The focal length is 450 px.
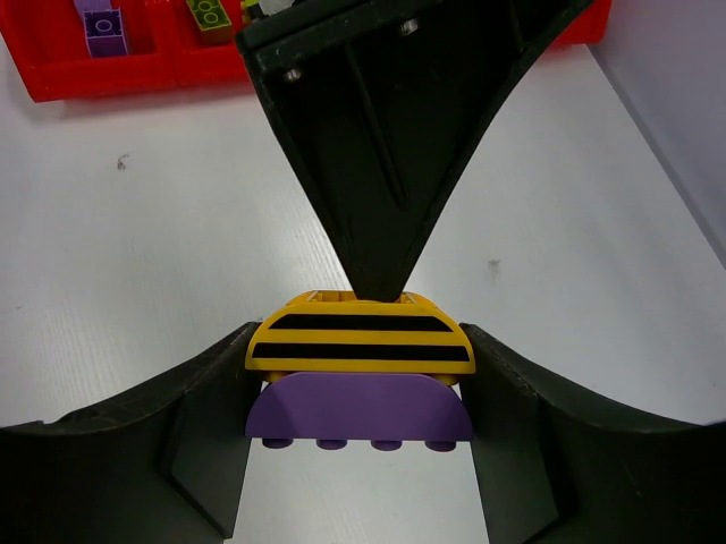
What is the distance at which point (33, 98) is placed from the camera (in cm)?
37.8

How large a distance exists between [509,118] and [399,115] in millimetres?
431

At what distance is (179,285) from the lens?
14.63 inches

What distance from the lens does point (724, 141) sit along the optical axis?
477 millimetres

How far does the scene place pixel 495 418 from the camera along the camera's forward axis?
0.101 m

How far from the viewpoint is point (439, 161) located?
0.400 feet

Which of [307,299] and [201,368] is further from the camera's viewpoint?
[307,299]

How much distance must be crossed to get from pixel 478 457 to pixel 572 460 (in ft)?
0.197

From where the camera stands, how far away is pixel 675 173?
0.521m

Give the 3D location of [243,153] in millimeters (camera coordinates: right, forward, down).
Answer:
(-110, 424, -111)

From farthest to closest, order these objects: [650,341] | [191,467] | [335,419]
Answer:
1. [650,341]
2. [335,419]
3. [191,467]

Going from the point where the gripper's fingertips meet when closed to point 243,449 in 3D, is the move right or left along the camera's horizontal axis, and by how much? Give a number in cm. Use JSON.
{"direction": "left", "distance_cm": 3.2}

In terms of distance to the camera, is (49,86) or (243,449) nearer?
(243,449)

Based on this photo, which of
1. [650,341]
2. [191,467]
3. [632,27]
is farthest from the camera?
[632,27]

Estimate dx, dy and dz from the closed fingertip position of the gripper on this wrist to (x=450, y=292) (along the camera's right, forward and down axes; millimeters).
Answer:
(84, 262, 0)

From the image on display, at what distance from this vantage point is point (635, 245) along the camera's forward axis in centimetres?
46.5

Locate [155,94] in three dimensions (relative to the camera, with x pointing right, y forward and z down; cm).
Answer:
(-19.6, 42.9, -17.0)

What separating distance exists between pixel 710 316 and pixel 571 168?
0.207 meters

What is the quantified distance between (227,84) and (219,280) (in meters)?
0.208

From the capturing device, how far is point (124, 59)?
38.5 cm

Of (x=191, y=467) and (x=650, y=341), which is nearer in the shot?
(x=191, y=467)

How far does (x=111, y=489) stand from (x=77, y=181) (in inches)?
15.83

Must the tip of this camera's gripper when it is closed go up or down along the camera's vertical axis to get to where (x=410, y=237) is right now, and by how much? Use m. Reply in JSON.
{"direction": "up", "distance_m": 0.030}

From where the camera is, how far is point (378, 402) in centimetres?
11.9

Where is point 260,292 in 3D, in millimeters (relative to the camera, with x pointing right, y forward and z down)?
(-84, 381, 19)

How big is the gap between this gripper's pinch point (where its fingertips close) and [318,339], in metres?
0.030

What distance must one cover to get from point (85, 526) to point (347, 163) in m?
0.094
